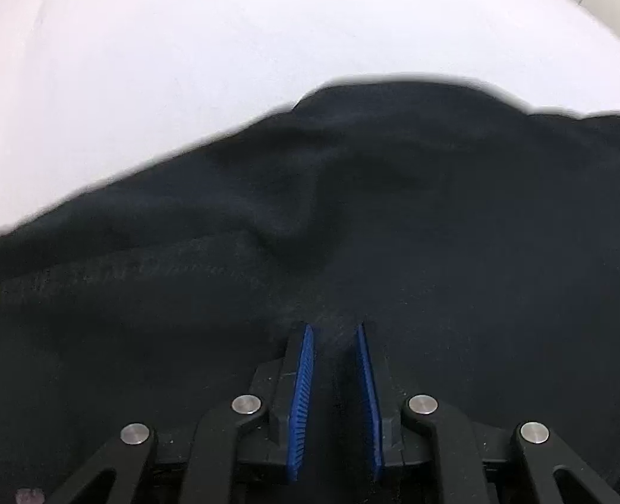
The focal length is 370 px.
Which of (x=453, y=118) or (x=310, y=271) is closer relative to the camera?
(x=310, y=271)

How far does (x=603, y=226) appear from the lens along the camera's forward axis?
176 mm

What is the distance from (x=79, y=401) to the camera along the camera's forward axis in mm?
105

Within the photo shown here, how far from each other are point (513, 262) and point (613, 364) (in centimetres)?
8.5

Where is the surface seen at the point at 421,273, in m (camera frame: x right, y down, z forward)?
(0.046, 0.009, 0.145)

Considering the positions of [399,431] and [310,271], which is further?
[310,271]

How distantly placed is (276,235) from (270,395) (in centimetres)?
7.0

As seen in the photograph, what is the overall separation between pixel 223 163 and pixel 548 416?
186 mm

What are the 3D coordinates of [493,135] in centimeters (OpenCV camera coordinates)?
(11.1, -7.1, 19.4)

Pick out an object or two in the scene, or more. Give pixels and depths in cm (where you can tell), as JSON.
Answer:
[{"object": "dark pants", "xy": [403, 226], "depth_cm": 15.6}, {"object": "white bed", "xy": [237, 35]}]

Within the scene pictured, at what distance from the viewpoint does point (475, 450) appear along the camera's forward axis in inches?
2.43

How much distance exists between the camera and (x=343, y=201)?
157 millimetres

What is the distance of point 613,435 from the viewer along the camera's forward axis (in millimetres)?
114

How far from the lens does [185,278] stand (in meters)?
0.129

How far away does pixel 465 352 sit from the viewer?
0.130m

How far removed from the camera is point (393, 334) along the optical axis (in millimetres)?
130

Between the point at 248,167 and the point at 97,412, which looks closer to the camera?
the point at 97,412

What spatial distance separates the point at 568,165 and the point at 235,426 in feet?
0.800
